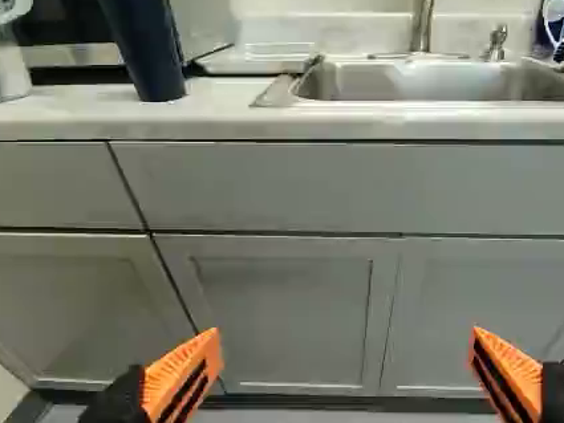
> What's the camera depth reading for the grey cabinet at 284,313? A rough figure will do.
596 mm
> Distance of the sink at 457,84 from the lens? A rough figure will do.
738 mm
> Check which of point 84,110 and point 512,401 is farther from the camera.
point 84,110
> Does point 236,381 fall at a range of less than 1000 mm from the camera?
yes
